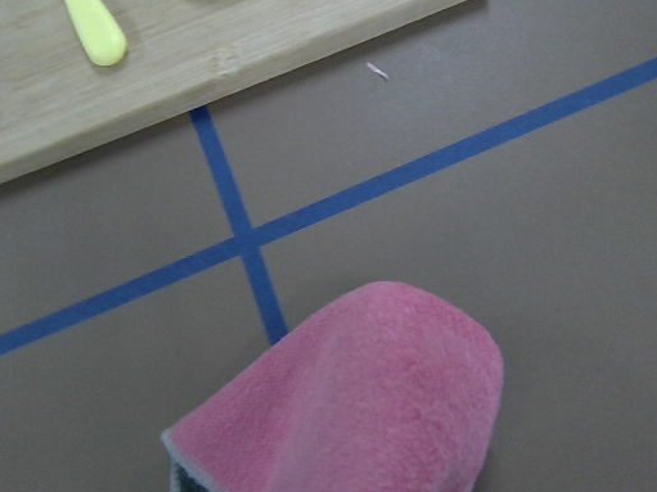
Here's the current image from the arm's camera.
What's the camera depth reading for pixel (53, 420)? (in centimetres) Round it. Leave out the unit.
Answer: 28
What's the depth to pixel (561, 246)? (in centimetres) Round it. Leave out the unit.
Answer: 27
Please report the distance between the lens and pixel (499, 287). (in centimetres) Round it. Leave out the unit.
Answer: 27
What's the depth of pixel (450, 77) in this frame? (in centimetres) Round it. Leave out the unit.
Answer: 30
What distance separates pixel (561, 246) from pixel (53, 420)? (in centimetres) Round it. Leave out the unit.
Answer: 25
